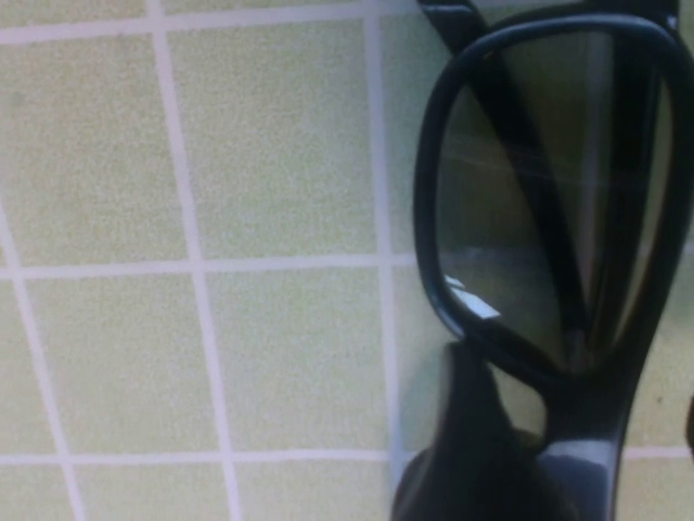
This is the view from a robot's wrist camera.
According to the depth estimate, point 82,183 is 141 mm from the camera.
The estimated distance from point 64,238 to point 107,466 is 59 mm.
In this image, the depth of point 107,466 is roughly 165 mm.
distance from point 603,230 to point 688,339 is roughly 33 mm
